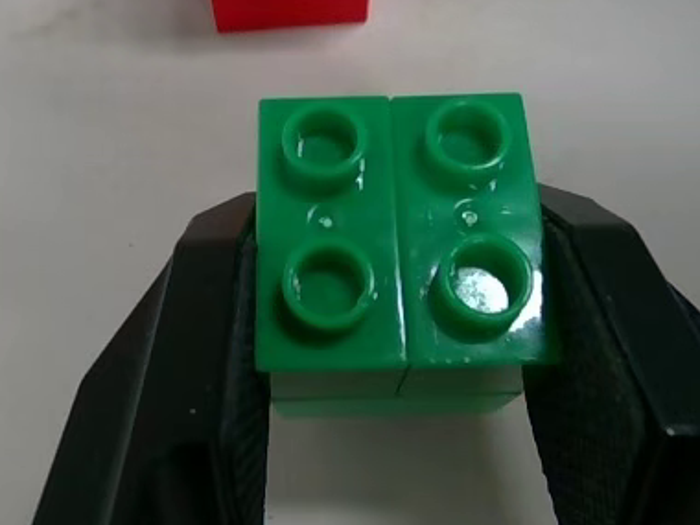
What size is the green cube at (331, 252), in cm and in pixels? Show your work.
True size ≈ 3.4 cm
Edges: (331, 98), (331, 398)
Size in pixels = 398 - 98 = 300 px
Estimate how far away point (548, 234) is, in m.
0.079
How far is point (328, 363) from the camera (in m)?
0.073
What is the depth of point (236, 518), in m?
0.064
